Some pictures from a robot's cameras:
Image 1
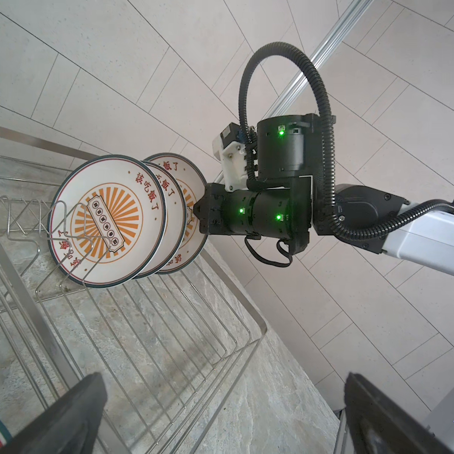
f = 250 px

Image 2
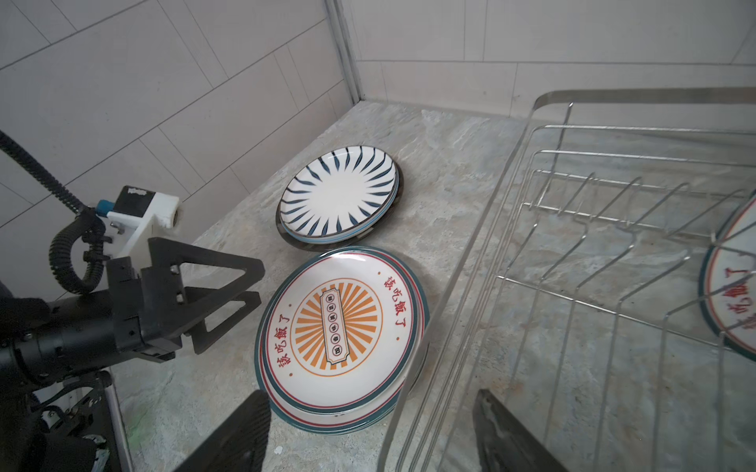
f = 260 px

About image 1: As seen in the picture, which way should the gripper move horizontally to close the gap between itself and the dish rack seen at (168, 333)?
left
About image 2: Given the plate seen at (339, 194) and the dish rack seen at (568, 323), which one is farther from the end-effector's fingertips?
plate
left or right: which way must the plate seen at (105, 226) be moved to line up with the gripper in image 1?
right
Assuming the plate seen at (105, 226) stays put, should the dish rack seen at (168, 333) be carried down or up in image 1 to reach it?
up
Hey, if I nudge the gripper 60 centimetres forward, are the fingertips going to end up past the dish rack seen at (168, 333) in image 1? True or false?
True
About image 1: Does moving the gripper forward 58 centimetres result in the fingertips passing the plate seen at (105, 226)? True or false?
True
